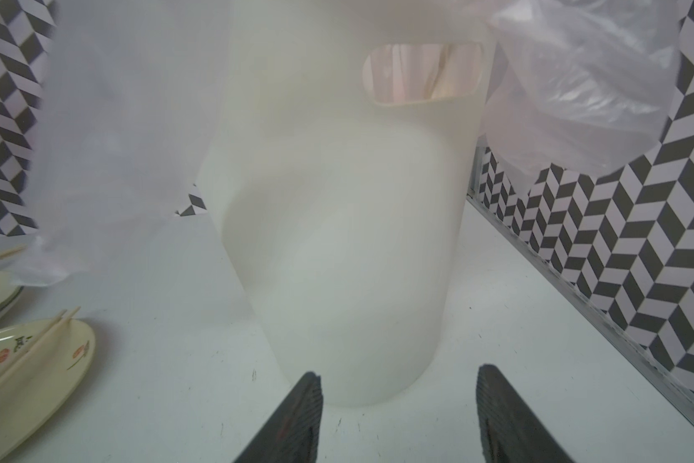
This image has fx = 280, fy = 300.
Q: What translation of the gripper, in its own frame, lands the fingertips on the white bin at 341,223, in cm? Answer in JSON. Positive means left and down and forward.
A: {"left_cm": 2.0, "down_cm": -3.1, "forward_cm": 5.3}
